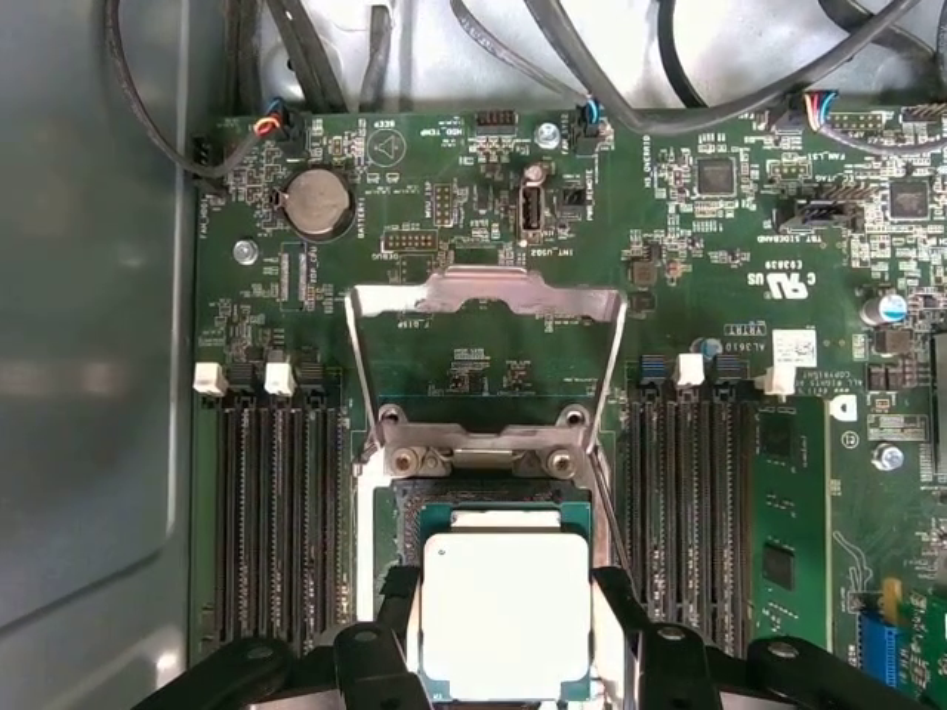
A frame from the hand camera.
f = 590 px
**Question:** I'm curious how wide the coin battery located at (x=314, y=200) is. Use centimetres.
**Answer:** 2.2

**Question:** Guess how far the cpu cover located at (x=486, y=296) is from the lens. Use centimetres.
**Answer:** 18.2

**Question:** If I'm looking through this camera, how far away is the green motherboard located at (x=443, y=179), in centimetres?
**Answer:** 18.3

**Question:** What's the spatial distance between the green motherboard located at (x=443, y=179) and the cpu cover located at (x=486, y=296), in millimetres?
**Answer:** 39

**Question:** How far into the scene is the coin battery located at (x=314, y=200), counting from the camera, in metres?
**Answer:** 0.178

